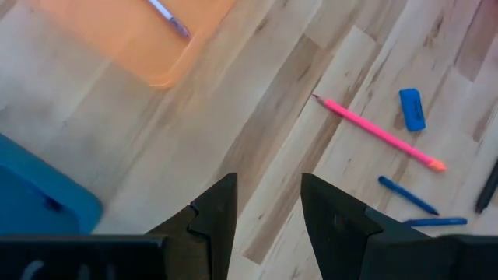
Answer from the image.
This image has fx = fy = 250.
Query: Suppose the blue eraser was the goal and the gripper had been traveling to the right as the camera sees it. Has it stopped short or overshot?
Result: stopped short
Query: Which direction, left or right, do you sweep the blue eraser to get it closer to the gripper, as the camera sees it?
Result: left
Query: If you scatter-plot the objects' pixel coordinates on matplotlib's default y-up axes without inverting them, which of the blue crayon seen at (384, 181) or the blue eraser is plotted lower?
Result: the blue eraser
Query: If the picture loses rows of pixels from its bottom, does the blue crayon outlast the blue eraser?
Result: no
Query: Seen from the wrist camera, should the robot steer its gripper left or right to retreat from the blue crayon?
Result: left
